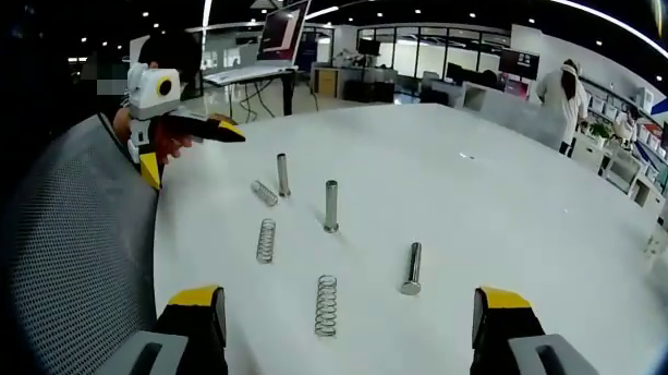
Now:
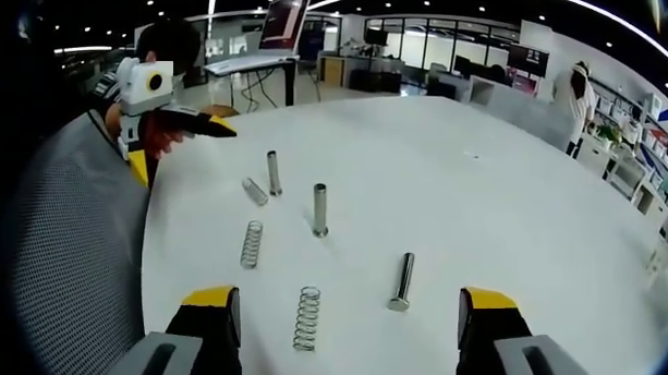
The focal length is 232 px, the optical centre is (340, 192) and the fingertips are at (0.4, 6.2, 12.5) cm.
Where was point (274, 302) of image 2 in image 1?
[290, 293]
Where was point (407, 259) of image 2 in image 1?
[414, 248]
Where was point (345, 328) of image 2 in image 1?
[363, 312]
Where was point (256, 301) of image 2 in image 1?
[273, 292]
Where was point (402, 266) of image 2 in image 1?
[410, 255]
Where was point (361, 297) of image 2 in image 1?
[374, 283]
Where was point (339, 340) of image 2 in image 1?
[357, 324]
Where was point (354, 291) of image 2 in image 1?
[368, 279]
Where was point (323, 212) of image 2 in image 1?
[334, 208]
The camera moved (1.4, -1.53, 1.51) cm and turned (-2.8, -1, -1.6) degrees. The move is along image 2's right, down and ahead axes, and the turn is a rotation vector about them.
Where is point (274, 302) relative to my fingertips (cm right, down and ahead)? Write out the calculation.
Same point in image 1: (290, 293)
Lens distortion: too large to triangulate
Depth by eye ≈ 17.0 cm
Right of the camera ≈ -5.5 cm
Down from the camera ≈ 9.1 cm
Offset = (right, down, depth) - fingertips = (-5.5, 9.1, 17.0) - (0.4, 6.2, 12.5) = (-5.9, 2.9, 4.5) cm
Between the fingers? no
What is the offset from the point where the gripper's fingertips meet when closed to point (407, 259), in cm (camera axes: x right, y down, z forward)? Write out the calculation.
Same point in image 1: (414, 248)
Lens distortion: small
Without the rotation = (414, 248) rotated by (2.8, 1, 1.6) degrees = (416, 238)
Parallax in y = 238 - 259 = -21 px
Pixels from centre = 238 - 192 = 46 px
Depth = (focal length * move down - pixels from centre * move ahead) / parallax = (232 * (-1.53) - 46 * 1.51) / (-21) = (-354.96 - 69.46) / (-21) = -424.42 / (-21) = 20.2 cm
Right of the camera ≈ 6.1 cm
Down from the camera ≈ 6.2 cm
Offset = (right, down, depth) - fingertips = (6.1, 6.2, 20.2) - (0.4, 6.2, 12.5) = (5.7, 0.0, 7.7) cm
Between the fingers? no
